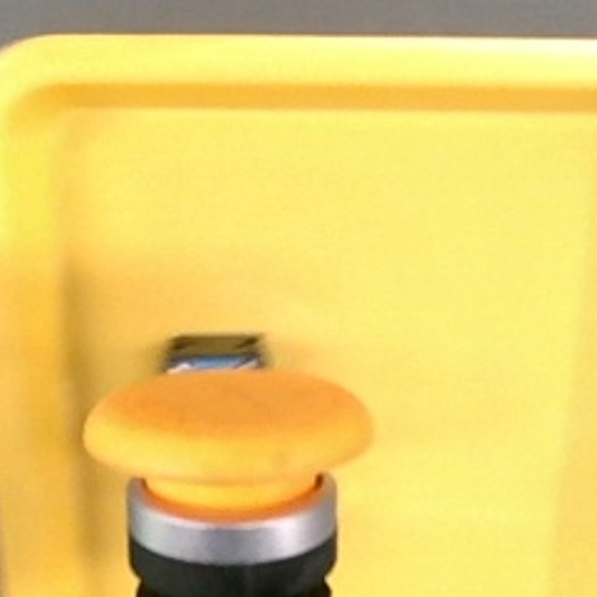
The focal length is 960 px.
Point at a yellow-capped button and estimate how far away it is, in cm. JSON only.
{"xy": [224, 444], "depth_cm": 13.3}
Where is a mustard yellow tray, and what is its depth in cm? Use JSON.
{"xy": [509, 239], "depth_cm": 33.7}
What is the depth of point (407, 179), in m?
0.330
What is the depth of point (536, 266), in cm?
34.0
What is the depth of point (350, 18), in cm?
31.5
